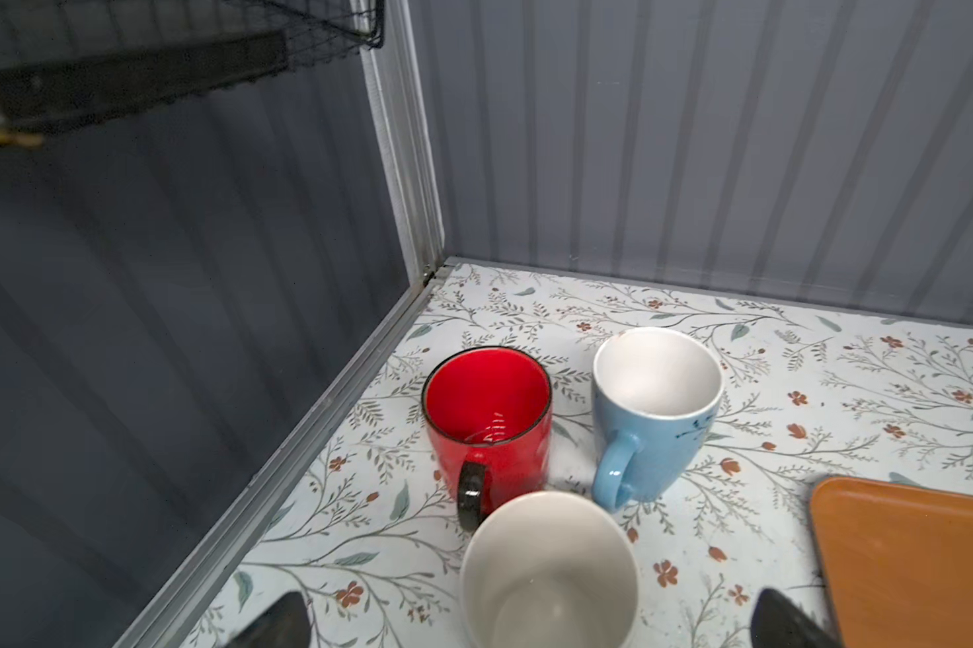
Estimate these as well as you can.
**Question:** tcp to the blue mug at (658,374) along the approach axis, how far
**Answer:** 22.4cm

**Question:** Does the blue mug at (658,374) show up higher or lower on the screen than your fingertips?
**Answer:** higher

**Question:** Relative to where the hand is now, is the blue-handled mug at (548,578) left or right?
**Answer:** right

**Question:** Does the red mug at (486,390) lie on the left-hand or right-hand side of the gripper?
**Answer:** left

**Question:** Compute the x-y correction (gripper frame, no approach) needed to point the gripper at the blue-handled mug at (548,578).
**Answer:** 1.3cm to the right, then 16.4cm down

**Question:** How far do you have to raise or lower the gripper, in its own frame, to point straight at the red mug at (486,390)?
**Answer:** 8.9cm down

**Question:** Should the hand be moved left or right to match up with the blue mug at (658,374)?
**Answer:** right

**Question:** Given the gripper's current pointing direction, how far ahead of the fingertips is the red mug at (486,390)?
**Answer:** 23.9cm

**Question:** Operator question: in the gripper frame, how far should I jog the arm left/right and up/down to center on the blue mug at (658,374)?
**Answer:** 9.5cm to the right, then 6.7cm down

